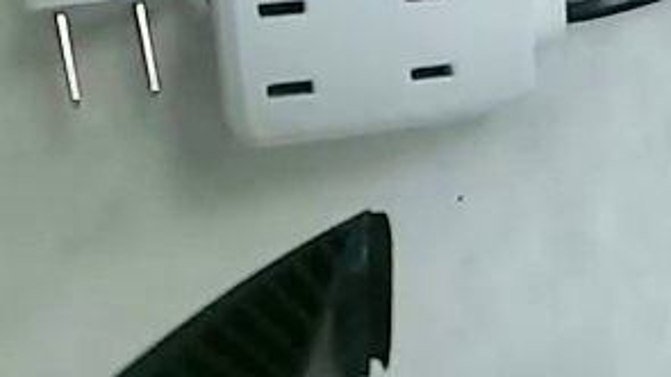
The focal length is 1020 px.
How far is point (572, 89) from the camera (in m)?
0.18
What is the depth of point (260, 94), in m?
0.16
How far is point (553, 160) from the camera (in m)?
0.18
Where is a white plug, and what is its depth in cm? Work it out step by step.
Position in the image: (349, 32)
Endpoints: (217, 48), (563, 18)
Size in pixels = sqrt((563 - 217)^2 + (48 - 18)^2) = 347 px
True size ≈ 5.7 cm
Distance = focal length * true size / size in pixels = 1020 * 5.7 / 347 = 16.8 cm
